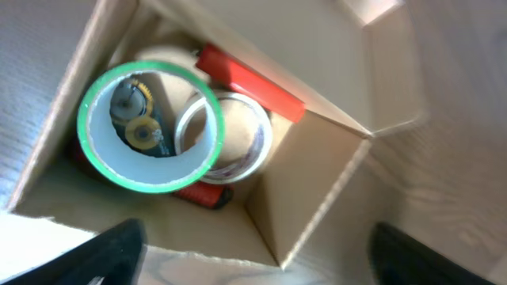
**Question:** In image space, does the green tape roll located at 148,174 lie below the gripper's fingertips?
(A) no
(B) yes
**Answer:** (A)

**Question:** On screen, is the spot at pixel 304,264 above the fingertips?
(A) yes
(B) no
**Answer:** (B)

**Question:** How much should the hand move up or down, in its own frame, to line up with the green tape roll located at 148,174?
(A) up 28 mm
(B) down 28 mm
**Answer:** (B)

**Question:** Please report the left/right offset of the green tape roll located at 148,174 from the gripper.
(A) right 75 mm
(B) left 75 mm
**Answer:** (B)

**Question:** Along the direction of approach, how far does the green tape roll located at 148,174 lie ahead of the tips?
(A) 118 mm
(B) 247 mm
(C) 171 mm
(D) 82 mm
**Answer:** (D)

